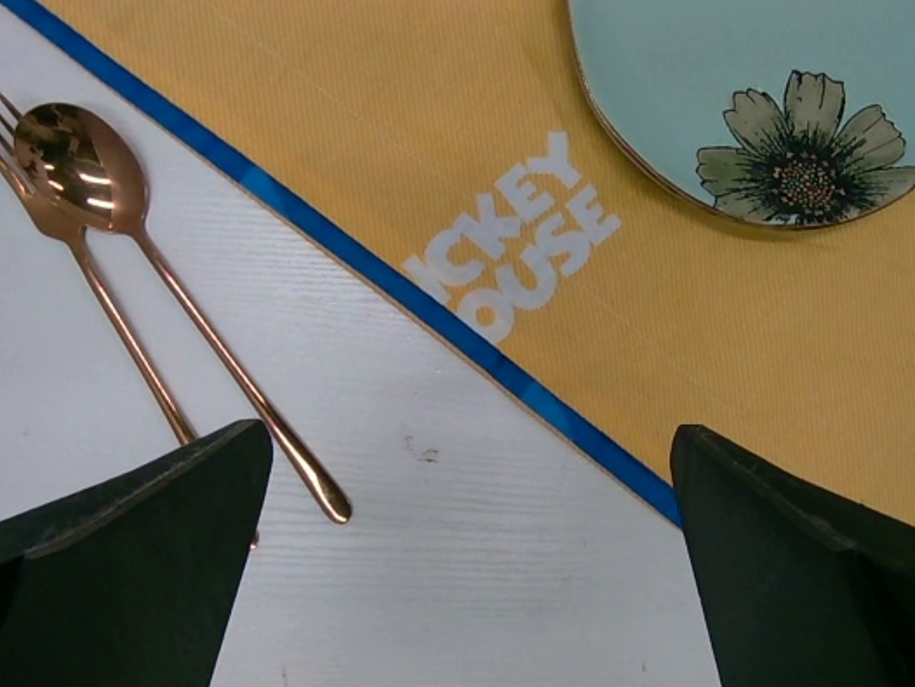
Q1. If an object sitting exactly at the photo's centre swapped places with the pale blue plate seen at (787, 73), which way would that object move, left or right?
A1. right

Q2. If the camera pans left, does the pale blue plate seen at (787, 73) leave the frame later or earlier than whatever is at the centre right now?
A2. earlier

